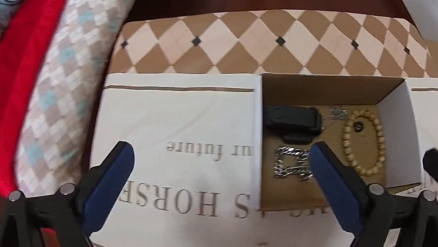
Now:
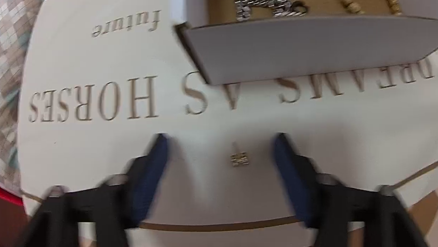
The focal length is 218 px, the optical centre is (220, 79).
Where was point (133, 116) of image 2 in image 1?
[200, 213]
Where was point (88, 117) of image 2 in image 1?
[165, 208]
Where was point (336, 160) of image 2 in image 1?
out of view
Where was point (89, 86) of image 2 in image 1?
[166, 188]
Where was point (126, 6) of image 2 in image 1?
[196, 134]
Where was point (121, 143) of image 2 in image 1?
[191, 228]
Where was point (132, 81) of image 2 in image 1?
[202, 193]
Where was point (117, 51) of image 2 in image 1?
[189, 169]
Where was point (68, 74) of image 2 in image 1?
[146, 174]
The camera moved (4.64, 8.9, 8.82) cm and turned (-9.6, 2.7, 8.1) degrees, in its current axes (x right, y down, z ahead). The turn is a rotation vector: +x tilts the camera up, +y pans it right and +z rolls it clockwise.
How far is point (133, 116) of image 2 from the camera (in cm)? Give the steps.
In image 1: (200, 213)
Lens distortion: too large to triangulate
Estimated depth ≈ 13.9 cm
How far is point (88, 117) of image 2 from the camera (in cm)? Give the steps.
In image 1: (165, 208)
Lens distortion: too large to triangulate
Estimated depth ≈ 14.2 cm
